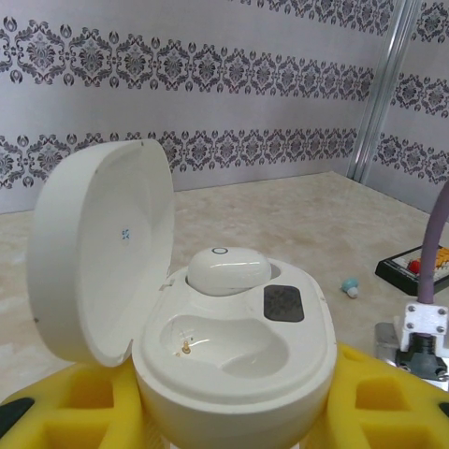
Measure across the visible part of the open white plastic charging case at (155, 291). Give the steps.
Real span ~ 5.8 cm
Edges: (41, 192), (310, 426)
Span in pixels = sqrt((310 - 41)**2 + (426 - 192)**2) = 357 px
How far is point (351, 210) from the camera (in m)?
0.678
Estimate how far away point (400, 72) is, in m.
0.803
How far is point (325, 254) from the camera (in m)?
0.516
